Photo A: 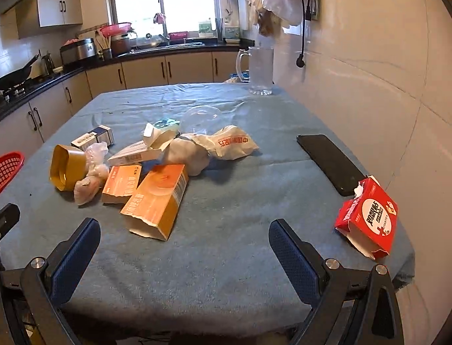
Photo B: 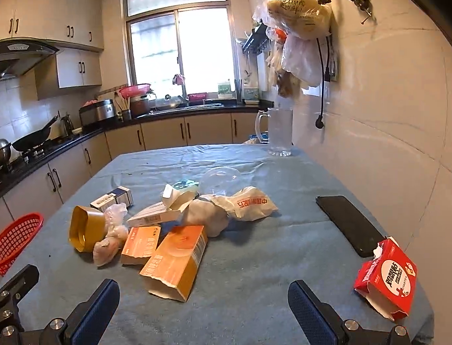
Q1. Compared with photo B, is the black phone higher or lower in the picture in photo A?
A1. higher

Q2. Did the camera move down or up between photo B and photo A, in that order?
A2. down

